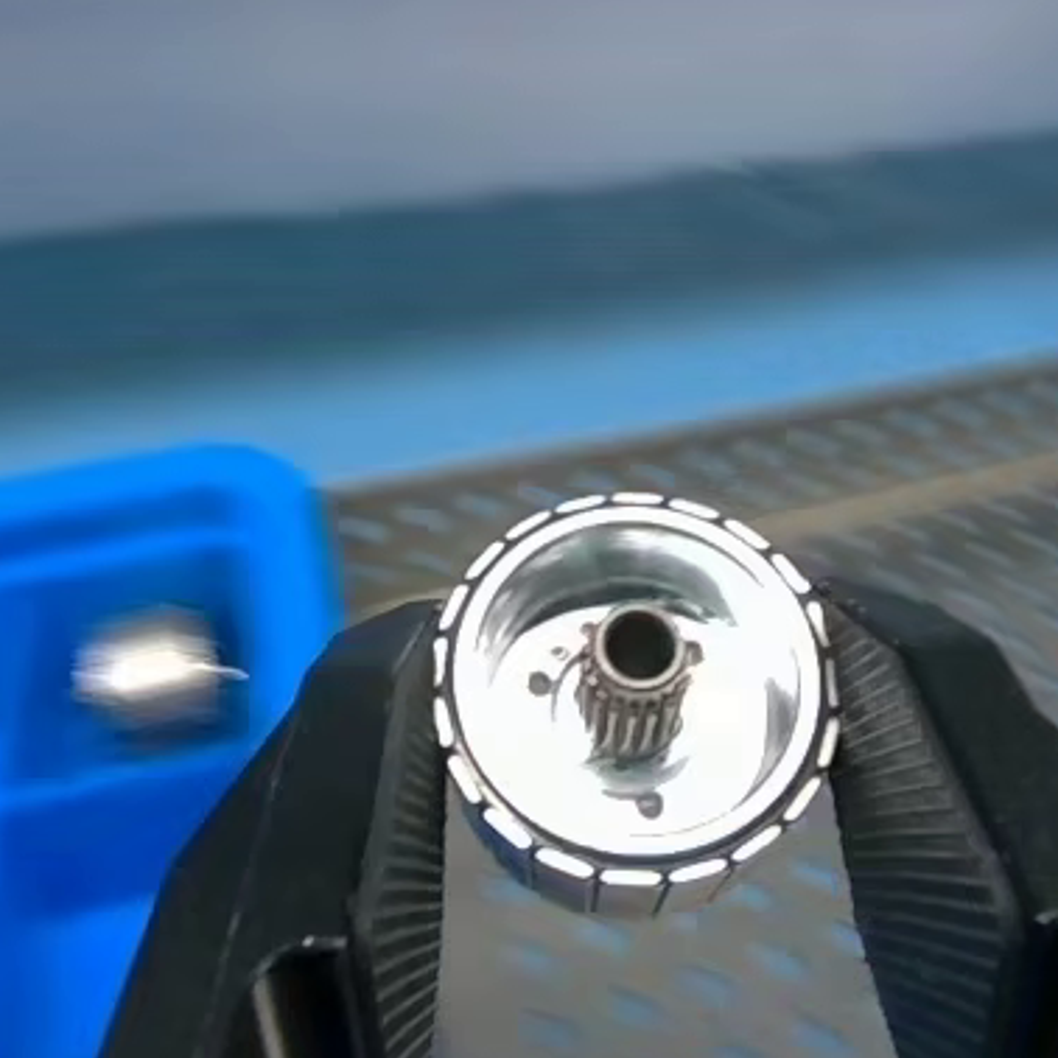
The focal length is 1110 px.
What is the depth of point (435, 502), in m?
0.288
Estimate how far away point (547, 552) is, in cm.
10.2
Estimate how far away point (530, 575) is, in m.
0.102
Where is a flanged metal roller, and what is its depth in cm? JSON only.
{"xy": [639, 723], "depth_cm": 9.3}
